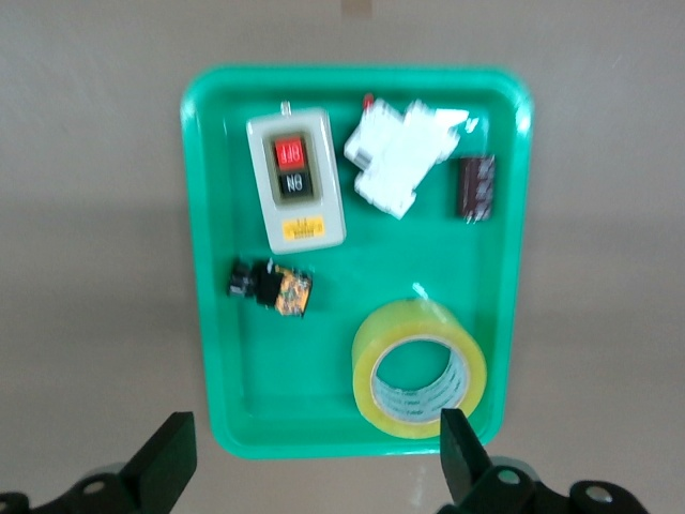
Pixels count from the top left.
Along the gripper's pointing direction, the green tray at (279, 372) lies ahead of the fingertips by 21.8cm.
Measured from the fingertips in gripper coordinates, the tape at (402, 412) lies 6.0cm to the right, 8.8cm down and 19.3cm forward.
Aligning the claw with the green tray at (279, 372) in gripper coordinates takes 5.2cm to the left and 6.0cm down.
